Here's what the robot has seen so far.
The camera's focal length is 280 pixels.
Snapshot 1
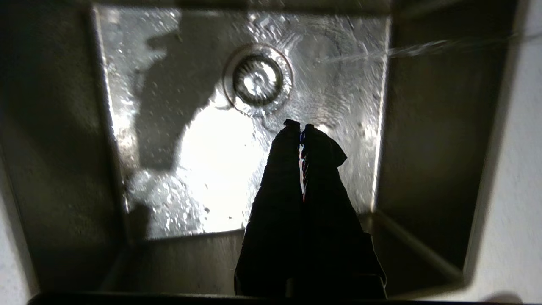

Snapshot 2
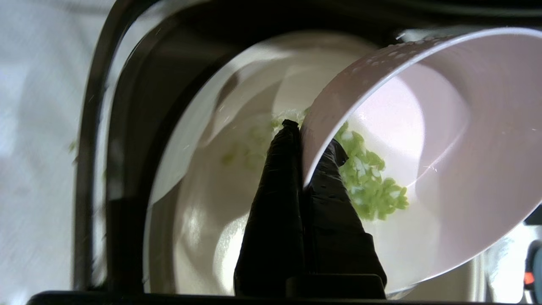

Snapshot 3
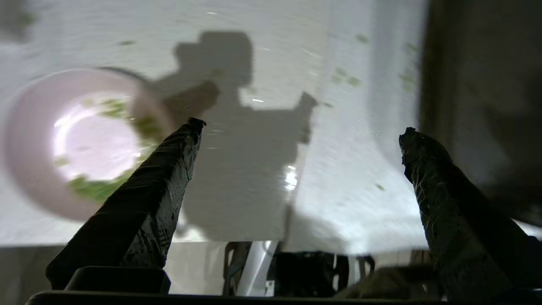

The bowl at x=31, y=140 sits 23.0 cm from the camera.
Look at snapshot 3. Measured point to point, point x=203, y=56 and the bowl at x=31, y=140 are 16.2 cm apart.
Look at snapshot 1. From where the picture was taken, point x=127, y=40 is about 38.5 cm away.
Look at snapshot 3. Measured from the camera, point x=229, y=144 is 27.9 cm away.
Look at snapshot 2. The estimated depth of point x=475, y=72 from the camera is 12.8 cm.
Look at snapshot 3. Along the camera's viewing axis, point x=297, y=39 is 28.9 cm out.
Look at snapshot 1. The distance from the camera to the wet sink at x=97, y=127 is 39.3 cm.
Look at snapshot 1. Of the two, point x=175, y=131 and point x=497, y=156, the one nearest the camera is point x=497, y=156.
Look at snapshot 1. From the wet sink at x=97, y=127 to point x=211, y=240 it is 25.7 cm.
